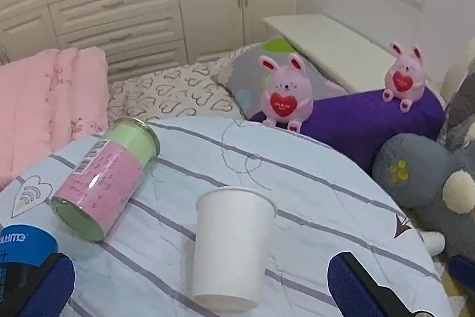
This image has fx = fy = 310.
left or right: which way must the pink-green can at pixel (101, 183) shift to be centred horizontally in the frame?
=> right
Which 3D move takes the pink-green can at pixel (101, 183) to the white paper cup at pixel (234, 217), stated as camera left/right, up/down and forward/back distances? (in millimetres)
=> right by 121 / down by 22 / back by 57
In terms of width, is the pink-green can at pixel (101, 183) larger than 90 millimeters? Yes or no?
=> no
The gripper's maximum opening is 90 millimeters. Is the white paper cup at pixel (234, 217) too wide to go between the fingers? Yes or no?
=> no
